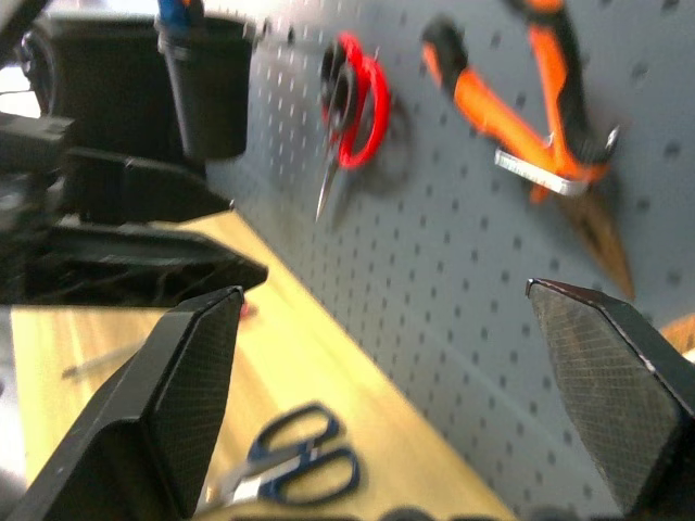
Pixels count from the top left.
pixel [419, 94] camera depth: 0.278 m.
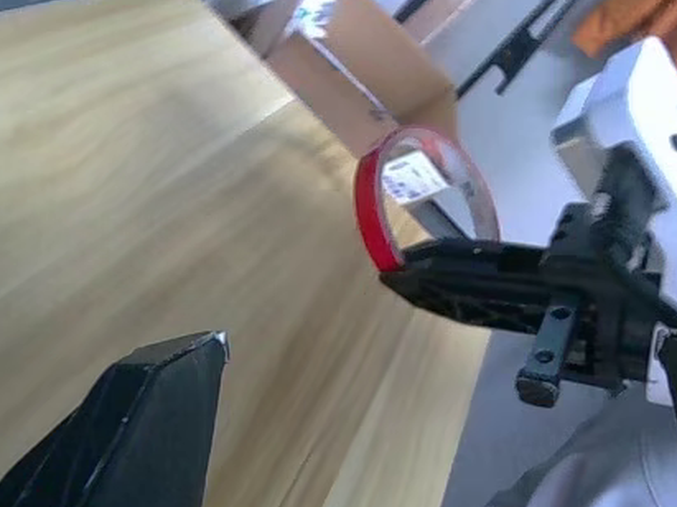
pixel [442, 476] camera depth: 0.289 m.
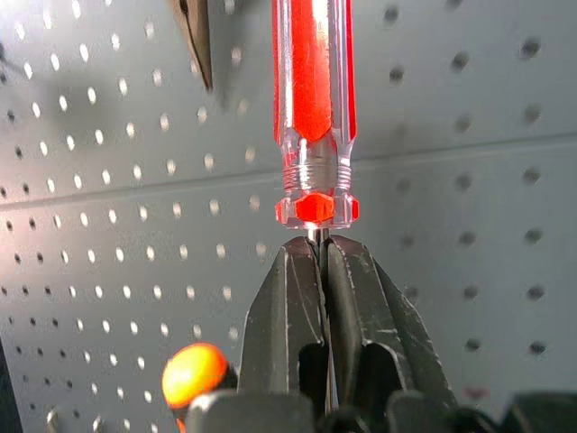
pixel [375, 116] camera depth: 0.162 m.
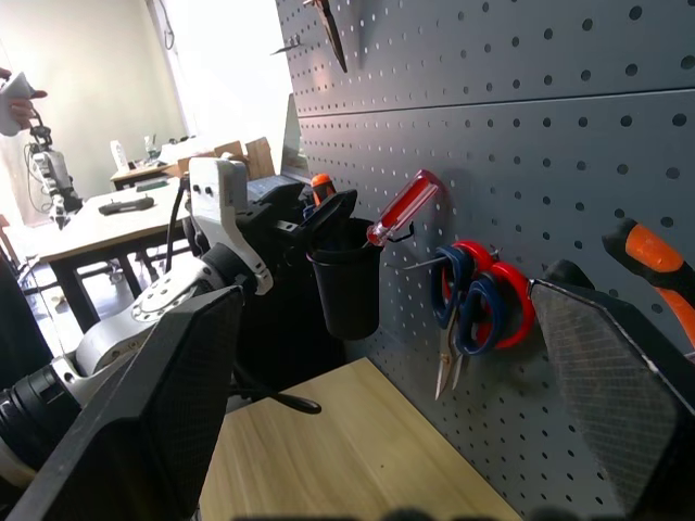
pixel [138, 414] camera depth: 0.061 m.
